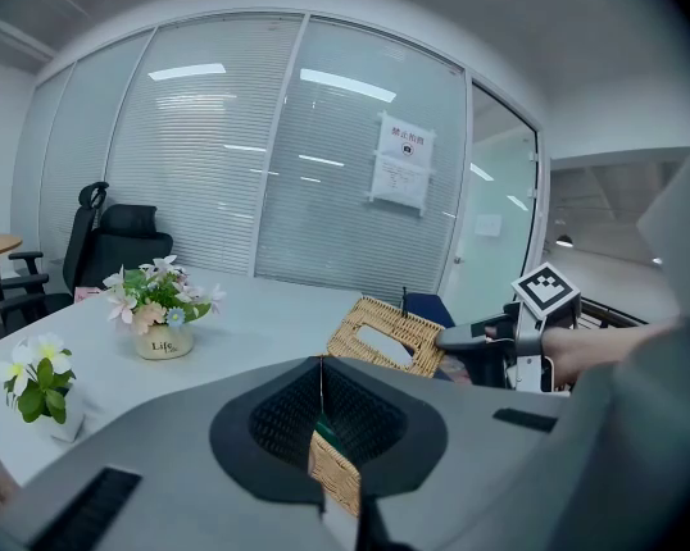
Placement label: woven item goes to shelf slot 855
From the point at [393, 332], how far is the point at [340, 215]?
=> 0.757 metres
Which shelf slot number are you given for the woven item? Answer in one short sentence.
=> The woven item goes to shelf slot 855.
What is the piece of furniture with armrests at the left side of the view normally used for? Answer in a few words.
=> Sitting on
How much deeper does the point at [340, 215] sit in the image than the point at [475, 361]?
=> 0.716 metres
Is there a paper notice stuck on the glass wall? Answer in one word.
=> Yes
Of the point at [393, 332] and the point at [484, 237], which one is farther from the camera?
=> the point at [484, 237]
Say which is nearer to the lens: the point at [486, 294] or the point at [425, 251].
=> the point at [425, 251]
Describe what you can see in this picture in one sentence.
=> A gripper reaches over a white table with two small pots of flowers and a woven wicker item, in an office with glass walls and blinds.
